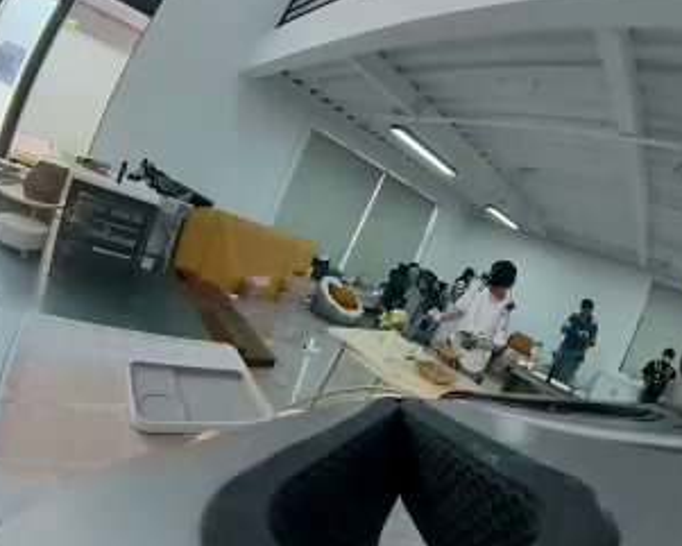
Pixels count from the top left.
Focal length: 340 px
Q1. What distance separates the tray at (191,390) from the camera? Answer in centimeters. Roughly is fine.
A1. 78 centimeters, roughly.

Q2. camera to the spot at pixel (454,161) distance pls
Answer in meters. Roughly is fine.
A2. The camera is 4.00 meters from the spot at pixel (454,161).

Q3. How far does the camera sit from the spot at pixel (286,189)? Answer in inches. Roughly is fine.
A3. Its depth is about 177 inches.

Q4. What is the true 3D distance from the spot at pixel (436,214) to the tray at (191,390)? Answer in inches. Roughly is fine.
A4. I'd say 227 inches.

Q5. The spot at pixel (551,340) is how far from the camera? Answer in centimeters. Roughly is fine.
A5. That's 497 centimeters.

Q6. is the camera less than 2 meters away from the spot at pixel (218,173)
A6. no

